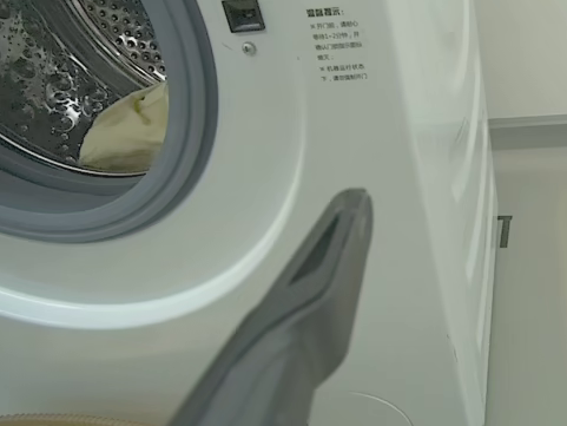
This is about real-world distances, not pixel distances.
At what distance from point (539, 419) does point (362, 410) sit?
0.21 meters

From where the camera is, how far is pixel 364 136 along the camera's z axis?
0.38 metres

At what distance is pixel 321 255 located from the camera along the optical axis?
0.321 feet

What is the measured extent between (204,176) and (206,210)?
3.0cm

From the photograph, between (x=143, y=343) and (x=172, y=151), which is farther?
(x=143, y=343)

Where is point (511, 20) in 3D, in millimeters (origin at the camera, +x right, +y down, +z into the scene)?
(383, -338, 940)

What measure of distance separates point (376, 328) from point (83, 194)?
0.28m

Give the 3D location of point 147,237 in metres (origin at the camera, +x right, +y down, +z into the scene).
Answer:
(-0.104, 0.019, 0.518)

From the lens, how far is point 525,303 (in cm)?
74.6

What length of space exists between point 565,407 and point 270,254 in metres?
0.39

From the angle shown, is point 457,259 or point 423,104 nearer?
point 423,104

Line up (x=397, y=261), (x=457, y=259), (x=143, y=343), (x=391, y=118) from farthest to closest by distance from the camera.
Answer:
1. (x=143, y=343)
2. (x=457, y=259)
3. (x=397, y=261)
4. (x=391, y=118)

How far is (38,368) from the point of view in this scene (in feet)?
2.08

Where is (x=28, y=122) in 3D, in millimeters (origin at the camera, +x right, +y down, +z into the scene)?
(-247, -93, 678)

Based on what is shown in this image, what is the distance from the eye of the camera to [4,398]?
686mm

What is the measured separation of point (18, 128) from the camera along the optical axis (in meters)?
0.66

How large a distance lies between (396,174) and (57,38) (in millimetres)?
527

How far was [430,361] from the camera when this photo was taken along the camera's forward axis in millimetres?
480

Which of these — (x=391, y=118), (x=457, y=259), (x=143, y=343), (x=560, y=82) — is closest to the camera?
(x=391, y=118)

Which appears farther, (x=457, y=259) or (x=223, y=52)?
(x=457, y=259)

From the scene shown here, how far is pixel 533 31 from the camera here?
0.94 meters

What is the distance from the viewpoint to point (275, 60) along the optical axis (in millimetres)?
388

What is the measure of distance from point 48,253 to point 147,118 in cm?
15.2
